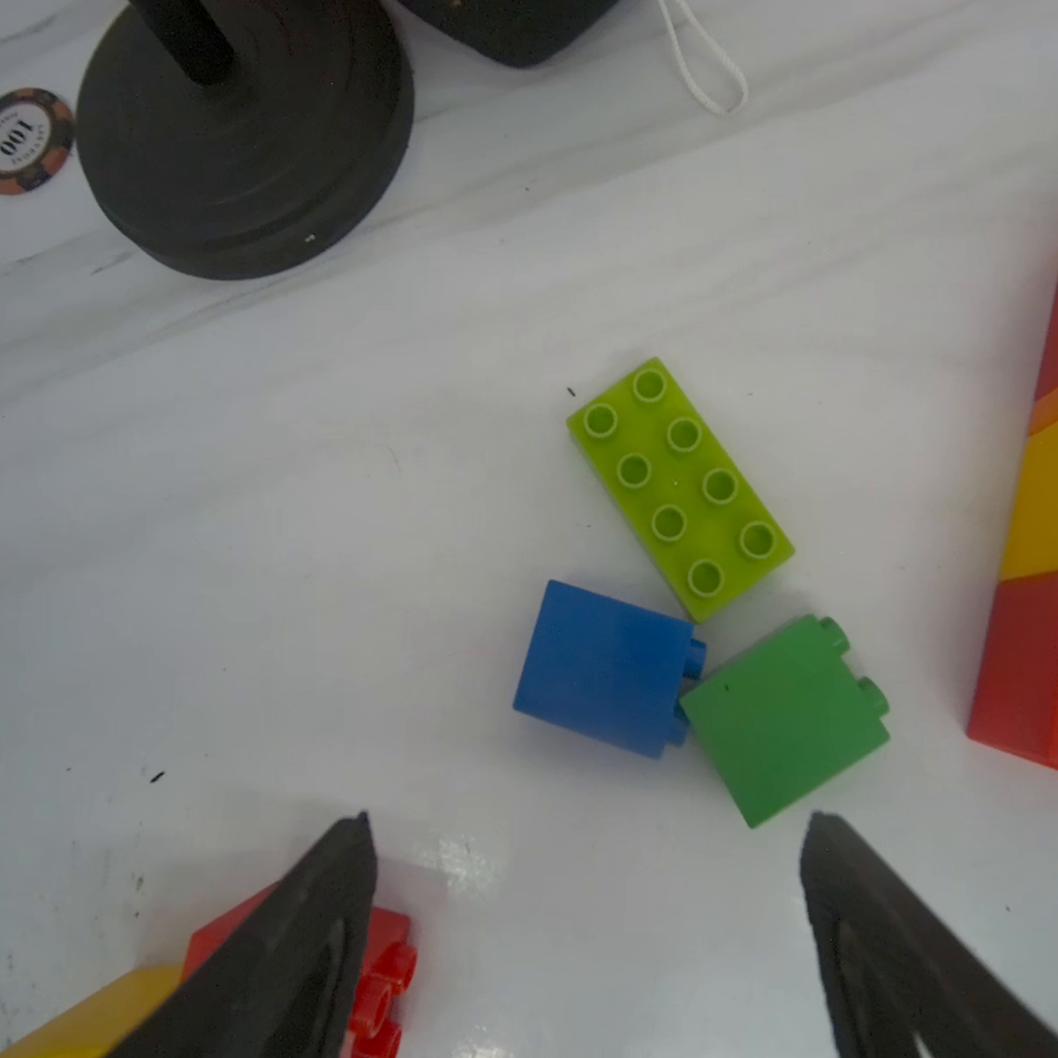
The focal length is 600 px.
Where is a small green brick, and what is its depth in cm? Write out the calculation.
Pixel: (784, 715)
Edges: (714, 763), (850, 674)
Size in pixels = sqrt((850 - 714)^2 + (763 - 674)^2) = 163 px
Physical size ≈ 3.8 cm
Distance = focal length * physical size / size in pixels = 600 * 3.8 / 163 = 14.0 cm
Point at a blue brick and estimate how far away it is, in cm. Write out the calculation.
Pixel: (613, 656)
Edges: (529, 645), (679, 693)
Size in pixels = sqrt((679 - 529)^2 + (693 - 645)^2) = 157 px
Physical size ≈ 3.8 cm
Distance = focal length * physical size / size in pixels = 600 * 3.8 / 157 = 14.5 cm
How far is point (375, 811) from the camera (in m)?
0.160
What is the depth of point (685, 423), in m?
0.159
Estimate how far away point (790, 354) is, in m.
0.172
